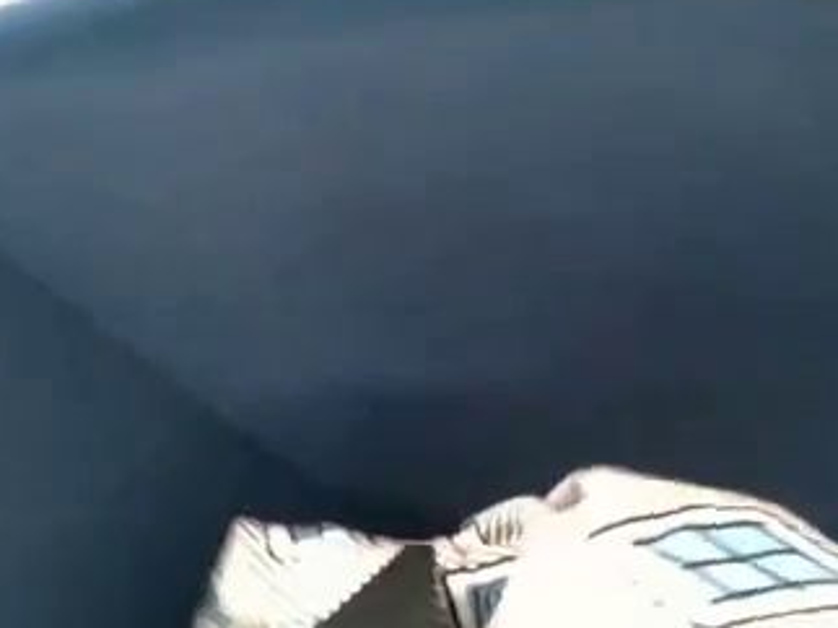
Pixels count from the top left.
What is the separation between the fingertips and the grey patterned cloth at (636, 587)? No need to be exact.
Approx. 0.03 metres
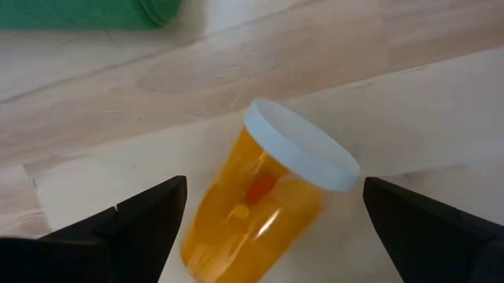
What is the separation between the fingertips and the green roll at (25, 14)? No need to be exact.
Approx. 0.13 metres
